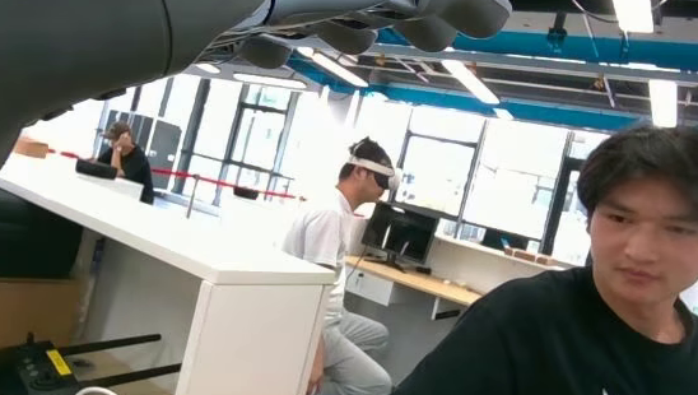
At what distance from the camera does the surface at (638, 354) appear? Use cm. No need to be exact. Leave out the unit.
73
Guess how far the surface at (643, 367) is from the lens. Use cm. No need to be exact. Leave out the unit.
72
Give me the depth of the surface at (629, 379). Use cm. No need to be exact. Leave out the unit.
72
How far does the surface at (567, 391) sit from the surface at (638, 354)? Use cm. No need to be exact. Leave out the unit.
11
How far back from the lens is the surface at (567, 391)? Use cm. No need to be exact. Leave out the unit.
72
